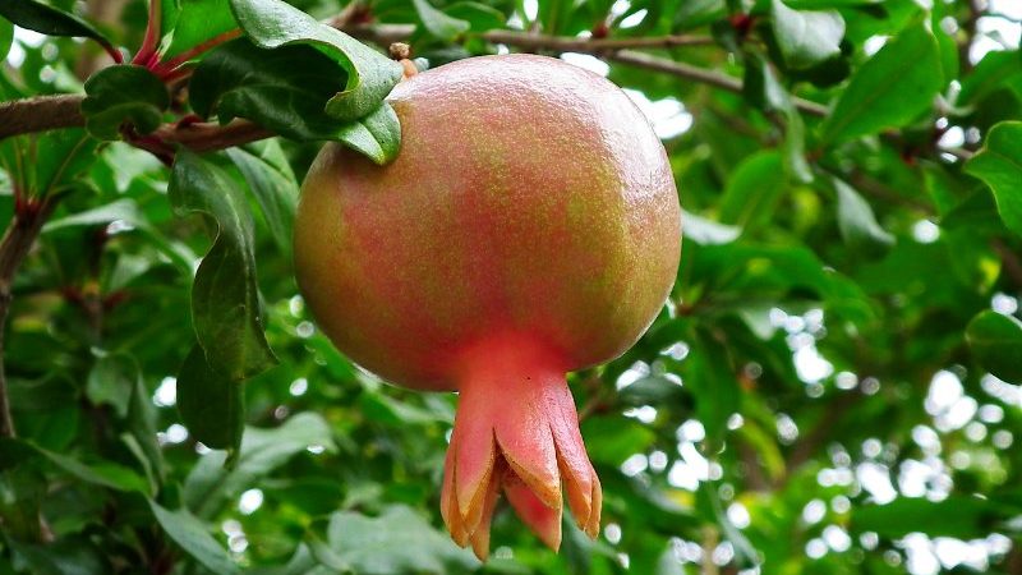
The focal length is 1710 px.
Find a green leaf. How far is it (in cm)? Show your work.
Pixel: (222, 272)
Edges: (199, 157), (240, 380)
Size in pixels = sqrt((240 - 199)^2 + (380 - 157)^2) = 227 px
Physical size: about 5.0 cm
Distance from the camera = focal length * physical size / size in pixels = 1710 * 5.0 / 227 = 37.7 cm
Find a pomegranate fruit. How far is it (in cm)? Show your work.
Pixel: (497, 266)
Edges: (482, 557), (497, 59)
Size in pixels = sqrt((497 - 482)^2 + (557 - 59)^2) = 498 px
Physical size: about 10.3 cm
Distance from the camera = focal length * physical size / size in pixels = 1710 * 10.3 / 498 = 35.4 cm
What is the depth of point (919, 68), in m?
0.51
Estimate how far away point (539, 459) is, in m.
0.35
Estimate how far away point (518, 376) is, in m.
0.35
